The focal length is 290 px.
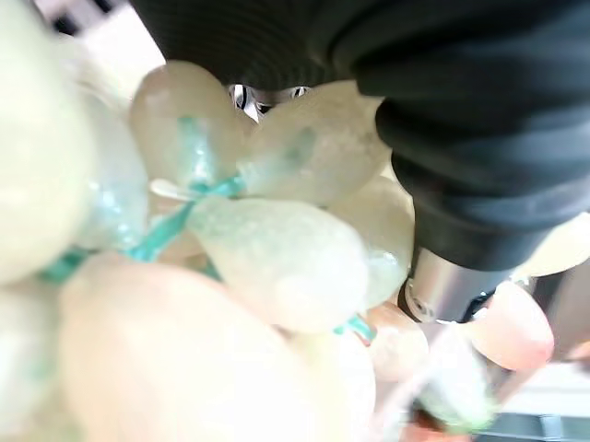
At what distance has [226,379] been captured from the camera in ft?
0.267

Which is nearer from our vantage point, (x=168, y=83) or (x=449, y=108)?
(x=449, y=108)

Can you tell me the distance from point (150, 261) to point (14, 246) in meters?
0.031

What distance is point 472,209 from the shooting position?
0.061 meters

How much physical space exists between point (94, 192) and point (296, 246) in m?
0.056

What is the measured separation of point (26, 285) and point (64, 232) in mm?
19

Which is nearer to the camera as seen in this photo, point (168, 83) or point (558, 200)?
point (558, 200)

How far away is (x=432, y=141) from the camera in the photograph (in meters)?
0.057

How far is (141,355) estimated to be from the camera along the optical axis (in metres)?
0.077

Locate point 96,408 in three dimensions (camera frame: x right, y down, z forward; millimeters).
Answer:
(-55, 46, 77)

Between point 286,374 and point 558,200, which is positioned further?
point 286,374

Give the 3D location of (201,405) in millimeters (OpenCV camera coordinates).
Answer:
(-27, 45, 77)

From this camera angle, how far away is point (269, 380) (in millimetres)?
86

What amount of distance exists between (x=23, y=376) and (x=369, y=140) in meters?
0.111

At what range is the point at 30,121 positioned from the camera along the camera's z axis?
61mm

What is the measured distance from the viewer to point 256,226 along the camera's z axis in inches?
3.46

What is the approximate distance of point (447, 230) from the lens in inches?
2.86
